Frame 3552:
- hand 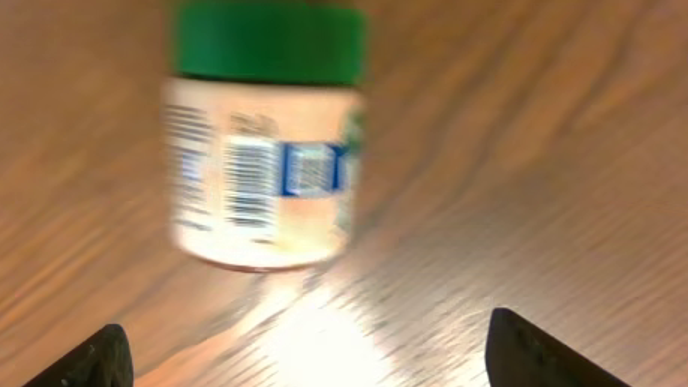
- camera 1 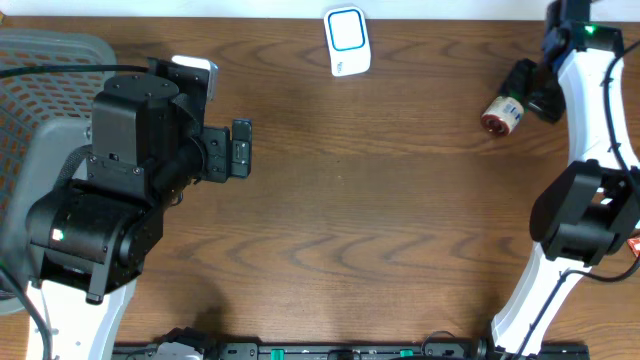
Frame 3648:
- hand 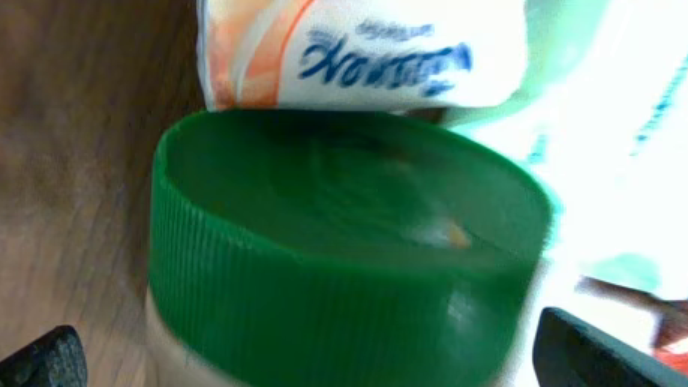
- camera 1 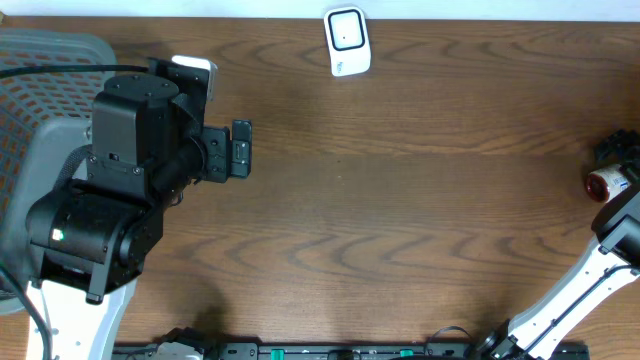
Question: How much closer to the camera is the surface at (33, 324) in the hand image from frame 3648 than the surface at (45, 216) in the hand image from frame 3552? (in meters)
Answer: 0.079 m.

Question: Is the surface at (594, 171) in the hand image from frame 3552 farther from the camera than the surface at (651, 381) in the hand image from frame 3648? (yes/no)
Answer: Yes.

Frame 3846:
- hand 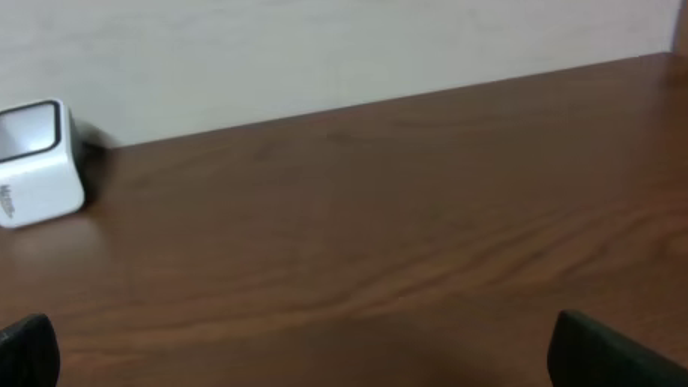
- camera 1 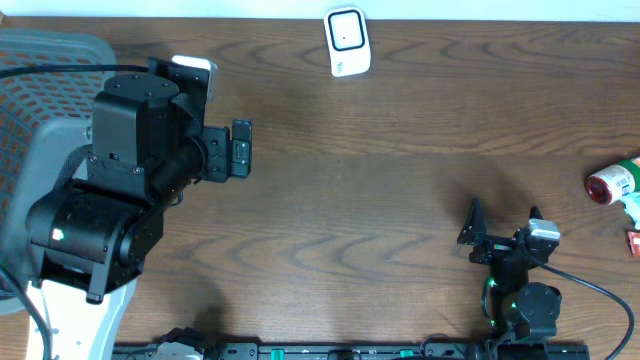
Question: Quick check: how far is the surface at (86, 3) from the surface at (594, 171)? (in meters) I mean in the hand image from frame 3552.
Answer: 0.229 m.

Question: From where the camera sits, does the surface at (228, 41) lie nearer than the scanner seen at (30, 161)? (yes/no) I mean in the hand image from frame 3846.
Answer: No.

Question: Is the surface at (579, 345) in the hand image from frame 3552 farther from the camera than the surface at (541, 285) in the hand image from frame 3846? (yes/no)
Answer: No.

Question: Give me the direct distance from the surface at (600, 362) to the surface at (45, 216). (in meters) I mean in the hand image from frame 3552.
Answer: 0.273 m.

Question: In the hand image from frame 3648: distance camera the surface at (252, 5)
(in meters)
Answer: 0.072 m.

